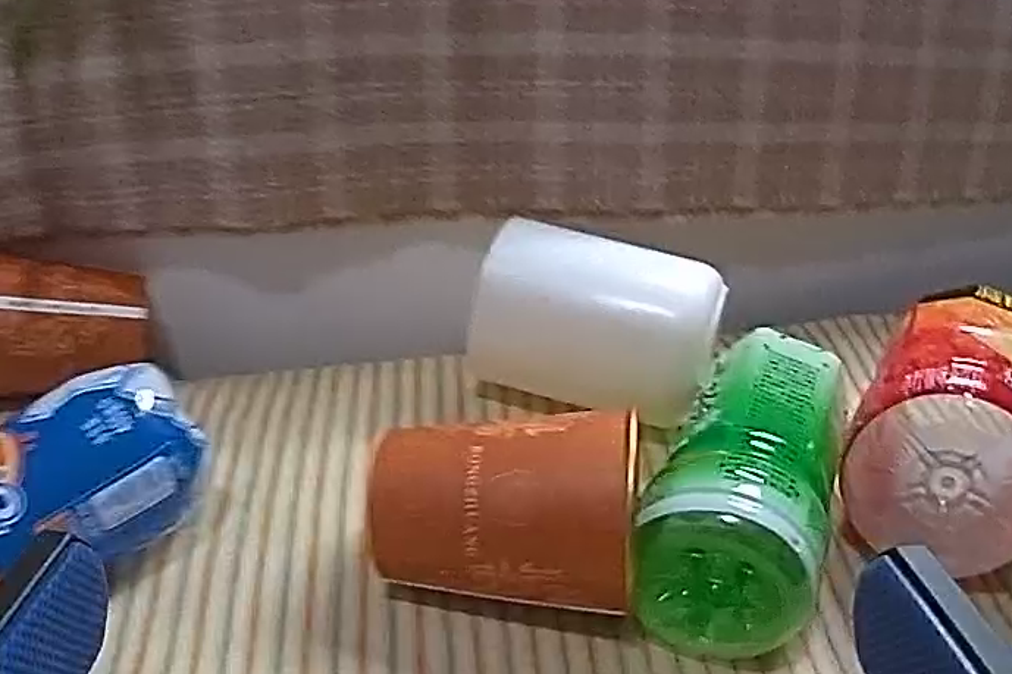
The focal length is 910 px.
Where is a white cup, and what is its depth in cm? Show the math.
Location: (577, 319)
Endpoints: (477, 292), (715, 352)
Size in pixels = sqrt((715 - 477)^2 + (352 - 292)^2) = 245 px
Physical size ≈ 9.7 cm
Distance from the camera = focal length * physical size / size in pixels = 910 * 9.7 / 245 = 36.0 cm
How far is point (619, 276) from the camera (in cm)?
35.7
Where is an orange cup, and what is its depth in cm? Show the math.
Location: (504, 511)
Endpoints: (494, 598), (506, 422)
Size in pixels = sqrt((506 - 494)^2 + (598 - 422)^2) = 176 px
Physical size ≈ 5.6 cm
Distance from the camera = focal length * physical size / size in pixels = 910 * 5.6 / 176 = 29.0 cm
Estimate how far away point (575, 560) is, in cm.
26.0
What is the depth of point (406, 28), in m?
0.364
